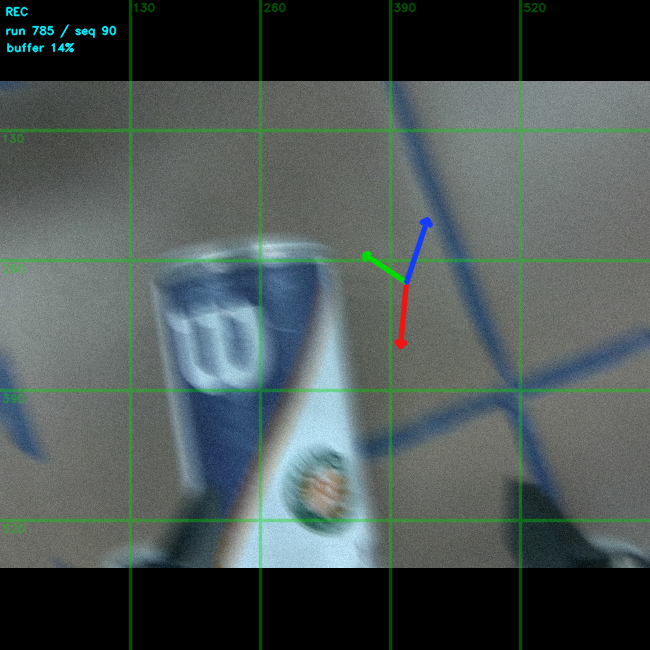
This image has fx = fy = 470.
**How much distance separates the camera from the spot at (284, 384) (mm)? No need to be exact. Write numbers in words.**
one hundred seventy-three millimetres

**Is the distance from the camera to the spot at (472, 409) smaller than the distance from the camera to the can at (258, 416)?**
no

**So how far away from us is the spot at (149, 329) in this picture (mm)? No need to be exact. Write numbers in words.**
two hundred thirty-eight millimetres

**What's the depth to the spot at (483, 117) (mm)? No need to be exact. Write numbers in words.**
two hundred sixty-four millimetres

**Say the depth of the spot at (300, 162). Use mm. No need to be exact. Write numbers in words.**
two hundred fifty-one millimetres

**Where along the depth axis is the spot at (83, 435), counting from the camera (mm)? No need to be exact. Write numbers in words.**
two hundred thirty-two millimetres

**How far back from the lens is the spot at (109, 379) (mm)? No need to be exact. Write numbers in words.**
two hundred thirty-five millimetres

